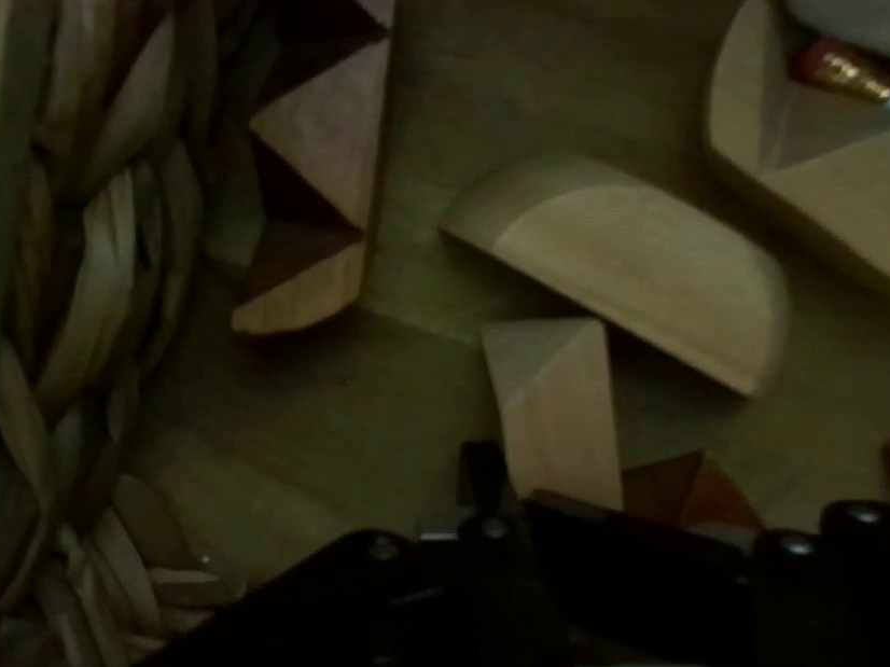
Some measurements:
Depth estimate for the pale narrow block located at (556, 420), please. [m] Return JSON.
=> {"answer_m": 0.141}
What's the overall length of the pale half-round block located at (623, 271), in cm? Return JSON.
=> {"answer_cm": 6.2}
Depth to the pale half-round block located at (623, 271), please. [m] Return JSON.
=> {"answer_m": 0.139}
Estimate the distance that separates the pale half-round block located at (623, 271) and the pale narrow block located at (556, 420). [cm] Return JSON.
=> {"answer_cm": 2.9}
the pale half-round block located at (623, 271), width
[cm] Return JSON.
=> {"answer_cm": 2.4}
